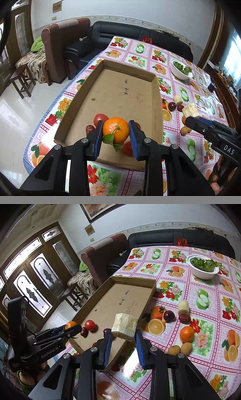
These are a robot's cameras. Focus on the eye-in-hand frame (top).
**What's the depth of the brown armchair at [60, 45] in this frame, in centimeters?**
92.4 cm from the camera.

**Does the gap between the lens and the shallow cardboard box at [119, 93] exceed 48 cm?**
no

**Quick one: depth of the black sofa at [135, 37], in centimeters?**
Its depth is about 120.1 cm.

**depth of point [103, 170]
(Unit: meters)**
Approximately 0.142 m.

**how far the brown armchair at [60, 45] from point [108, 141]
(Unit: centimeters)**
Just about 134.8 cm.

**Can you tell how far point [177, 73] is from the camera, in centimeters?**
36.8 cm or so.

